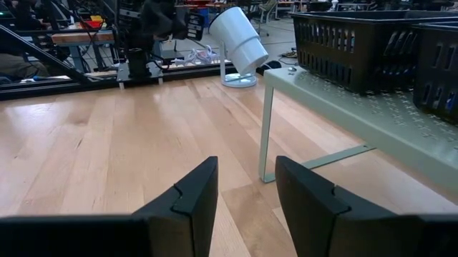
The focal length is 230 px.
Q: To grab the black basket located at (x=436, y=82), do I steer left or right? Tell me briefly.
A: My answer: right.
Q: Along the gripper's forward direction, how far do the fingertips have left to the black basket located at (x=436, y=82), in metres? No need to be exact. Tell me briefly.
A: About 0.04 m, forward only.
